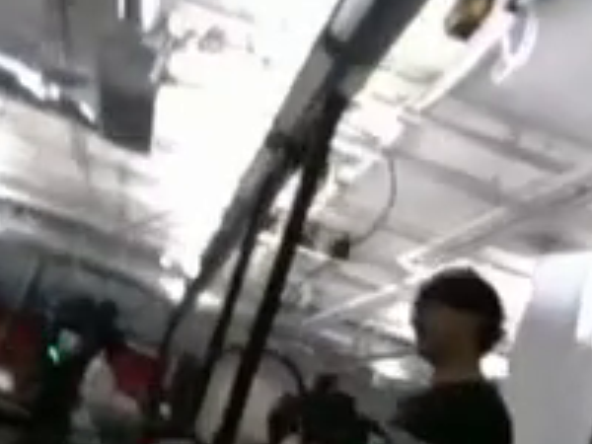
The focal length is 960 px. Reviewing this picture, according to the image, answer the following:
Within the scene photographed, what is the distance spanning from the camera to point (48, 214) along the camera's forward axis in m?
5.38

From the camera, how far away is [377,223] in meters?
5.10

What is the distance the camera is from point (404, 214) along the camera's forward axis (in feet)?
16.36

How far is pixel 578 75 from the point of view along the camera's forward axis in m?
3.66

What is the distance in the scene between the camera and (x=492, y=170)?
4.45 metres

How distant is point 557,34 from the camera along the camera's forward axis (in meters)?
3.50

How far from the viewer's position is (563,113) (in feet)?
12.86
